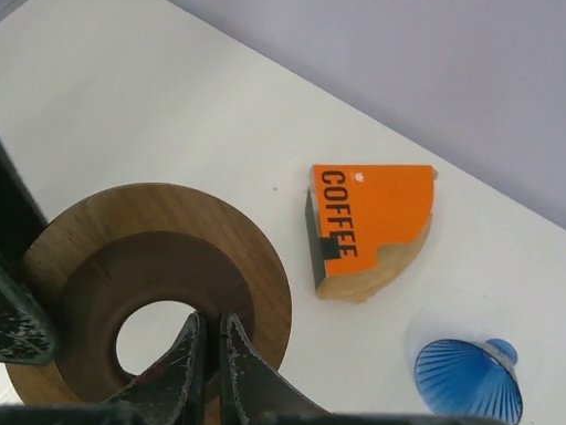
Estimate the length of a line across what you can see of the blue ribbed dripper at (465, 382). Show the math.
Real size: about 9.7 cm
Edge pixels: (416, 382), (517, 382)
Apparent size = 517 - 416 = 101 px
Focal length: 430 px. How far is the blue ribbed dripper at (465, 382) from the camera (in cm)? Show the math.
Depth = focal length * real size / apparent size = 430 * 9.7 / 101 = 41.3 cm
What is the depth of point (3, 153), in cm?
15.0
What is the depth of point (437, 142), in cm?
52.3
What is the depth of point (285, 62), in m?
0.567
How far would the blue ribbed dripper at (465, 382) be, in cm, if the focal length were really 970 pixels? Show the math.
Depth = focal length * real size / apparent size = 970 * 9.7 / 101 = 93.2 cm
